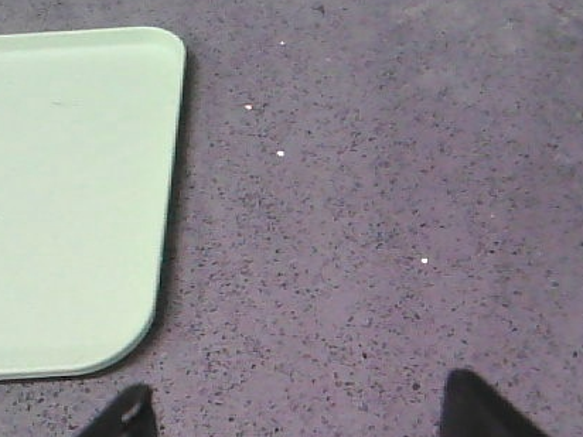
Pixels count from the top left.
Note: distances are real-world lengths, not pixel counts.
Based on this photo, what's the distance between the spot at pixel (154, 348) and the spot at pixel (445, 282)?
145 millimetres
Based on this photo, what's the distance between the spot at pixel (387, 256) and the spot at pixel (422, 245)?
20 millimetres
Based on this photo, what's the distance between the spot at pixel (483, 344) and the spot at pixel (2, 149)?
301 millimetres
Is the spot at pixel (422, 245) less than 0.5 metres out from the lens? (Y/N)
Y
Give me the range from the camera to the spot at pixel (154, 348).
330 millimetres
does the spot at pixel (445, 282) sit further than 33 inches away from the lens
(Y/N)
N
